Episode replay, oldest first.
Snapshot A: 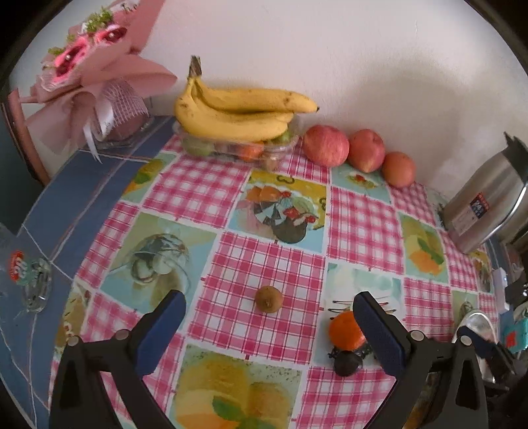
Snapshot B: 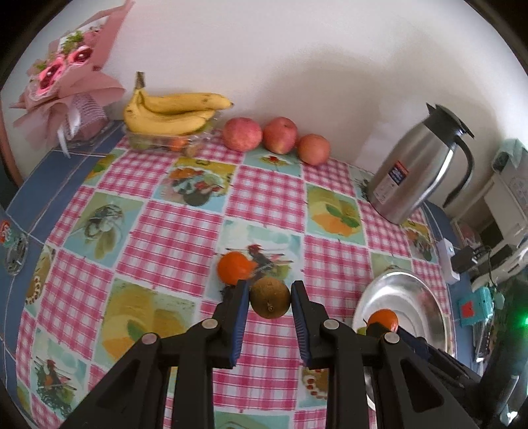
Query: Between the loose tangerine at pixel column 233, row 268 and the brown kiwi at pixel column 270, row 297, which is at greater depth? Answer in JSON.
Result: {"result": "loose tangerine"}
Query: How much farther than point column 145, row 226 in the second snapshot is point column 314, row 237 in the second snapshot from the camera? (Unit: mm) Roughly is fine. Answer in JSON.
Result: {"result_mm": 58}
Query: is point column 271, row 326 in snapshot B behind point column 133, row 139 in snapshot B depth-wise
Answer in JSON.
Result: {"result": false}
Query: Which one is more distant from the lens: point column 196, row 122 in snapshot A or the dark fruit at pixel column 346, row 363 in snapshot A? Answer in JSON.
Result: {"result": "point column 196, row 122 in snapshot A"}
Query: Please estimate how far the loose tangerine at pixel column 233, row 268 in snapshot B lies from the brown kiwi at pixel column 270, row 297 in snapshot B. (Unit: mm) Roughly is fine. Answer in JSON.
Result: {"result_mm": 110}
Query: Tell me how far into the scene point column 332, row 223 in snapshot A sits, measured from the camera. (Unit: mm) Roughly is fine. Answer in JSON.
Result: {"result_mm": 255}
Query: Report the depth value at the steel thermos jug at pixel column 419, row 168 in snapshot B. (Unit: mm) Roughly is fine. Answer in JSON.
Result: {"result_mm": 287}
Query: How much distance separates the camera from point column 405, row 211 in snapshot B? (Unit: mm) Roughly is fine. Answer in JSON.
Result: {"result_mm": 354}
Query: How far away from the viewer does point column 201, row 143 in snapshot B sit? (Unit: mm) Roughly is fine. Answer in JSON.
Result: {"result_mm": 342}
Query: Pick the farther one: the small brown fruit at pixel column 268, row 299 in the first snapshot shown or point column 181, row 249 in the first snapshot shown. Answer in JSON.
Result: {"result": "point column 181, row 249 in the first snapshot shown"}
